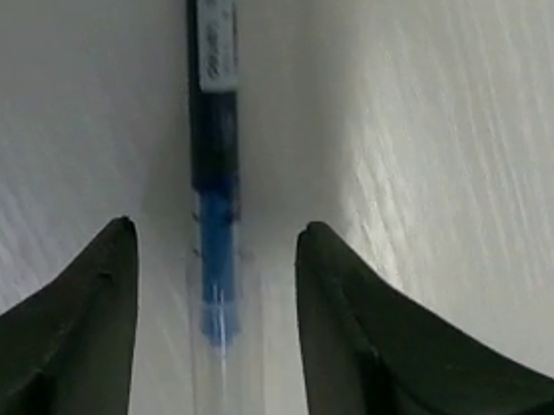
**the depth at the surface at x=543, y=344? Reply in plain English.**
The surface at x=543, y=344 sits about 18.1 centimeters away.

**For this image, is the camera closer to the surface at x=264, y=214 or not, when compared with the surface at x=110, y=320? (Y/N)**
N

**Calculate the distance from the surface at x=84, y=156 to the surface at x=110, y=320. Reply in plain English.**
I get 5.4 centimeters.

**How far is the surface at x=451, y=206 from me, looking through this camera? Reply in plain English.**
16.7 centimeters from the camera.

